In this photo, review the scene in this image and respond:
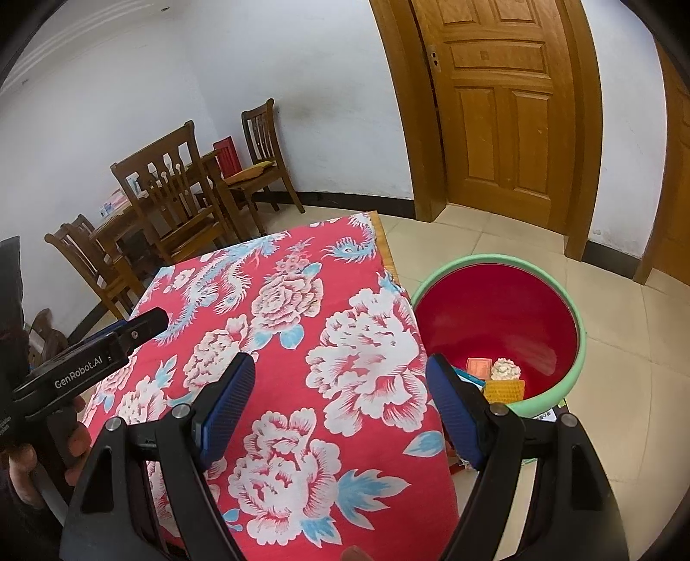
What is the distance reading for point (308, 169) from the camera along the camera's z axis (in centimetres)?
180.9

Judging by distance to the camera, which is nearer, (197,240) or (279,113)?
(197,240)

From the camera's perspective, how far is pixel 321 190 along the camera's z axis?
1882mm

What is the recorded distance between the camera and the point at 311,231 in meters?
0.508

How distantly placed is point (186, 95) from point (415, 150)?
2380 millimetres

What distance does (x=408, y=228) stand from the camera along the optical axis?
4.836ft

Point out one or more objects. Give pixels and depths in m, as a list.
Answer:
- crumpled white wad [506,369]: 0.410 m
- pink card [479,367]: 0.436 m

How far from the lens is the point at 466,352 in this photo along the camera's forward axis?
45.9 centimetres

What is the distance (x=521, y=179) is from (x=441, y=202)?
523 mm

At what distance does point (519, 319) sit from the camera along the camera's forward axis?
0.366 meters

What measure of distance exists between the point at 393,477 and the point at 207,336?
311mm

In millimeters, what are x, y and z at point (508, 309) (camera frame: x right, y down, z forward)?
(272, 39, 374)

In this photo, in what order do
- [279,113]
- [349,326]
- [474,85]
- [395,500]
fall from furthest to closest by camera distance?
[279,113] > [474,85] > [349,326] > [395,500]

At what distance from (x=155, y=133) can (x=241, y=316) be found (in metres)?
2.611

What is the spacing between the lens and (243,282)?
43.2 cm

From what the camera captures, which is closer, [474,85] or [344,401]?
[344,401]

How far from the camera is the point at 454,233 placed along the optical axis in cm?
132.8

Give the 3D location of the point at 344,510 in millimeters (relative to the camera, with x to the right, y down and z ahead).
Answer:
(1, 177, 154)
